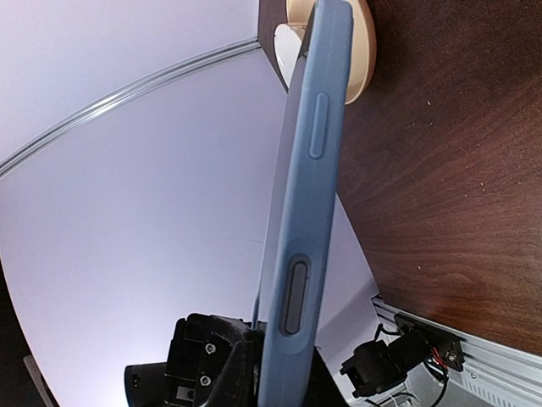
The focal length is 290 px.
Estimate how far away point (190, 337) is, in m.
0.172
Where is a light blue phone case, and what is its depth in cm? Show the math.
Pixel: (309, 199)
Opposite edges: (284, 201), (333, 207)
Size in pixels = sqrt((333 - 284)**2 + (207 - 201)**2) = 49 px
Real size ~ 1.1 cm
Distance = focal length * real size / size in pixels = 290 * 1.1 / 49 = 6.5 cm
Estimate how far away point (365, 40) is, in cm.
27.7
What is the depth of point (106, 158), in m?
0.638
